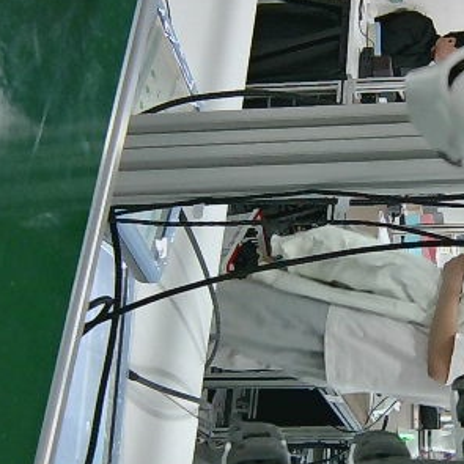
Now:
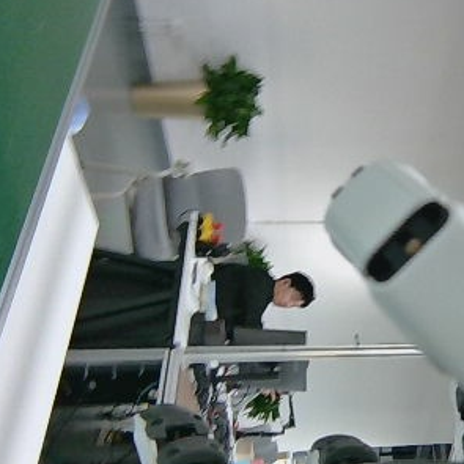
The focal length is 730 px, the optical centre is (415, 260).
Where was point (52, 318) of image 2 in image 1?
out of view
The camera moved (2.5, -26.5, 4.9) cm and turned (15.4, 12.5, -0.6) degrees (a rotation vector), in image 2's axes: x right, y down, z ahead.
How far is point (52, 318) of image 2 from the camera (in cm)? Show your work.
In image 1: out of view, so can't triangulate
Depth by eye ≈ 137.0 cm
